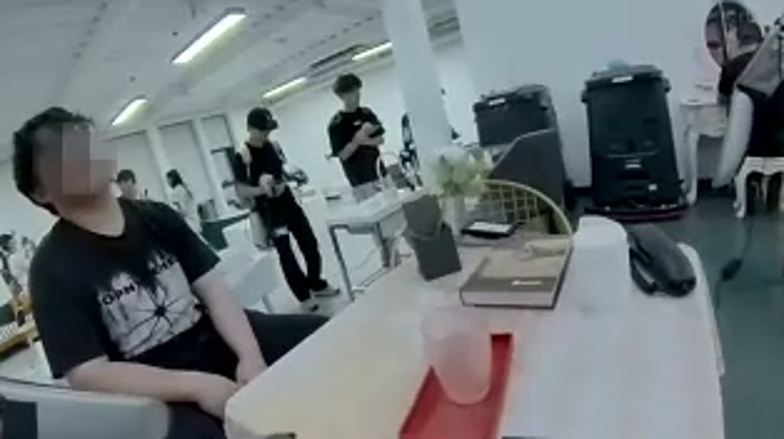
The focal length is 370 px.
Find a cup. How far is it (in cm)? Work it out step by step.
Pixel: (460, 352)
Edge pixels: (425, 354), (490, 354)
Size in the image = 490 - 425 = 65 px
Physical size: about 7.4 cm
Distance = focal length * physical size / size in the image = 370 * 7.4 / 65 = 42.1 cm
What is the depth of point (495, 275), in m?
0.65
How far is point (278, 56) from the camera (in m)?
4.34
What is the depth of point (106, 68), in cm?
304.8
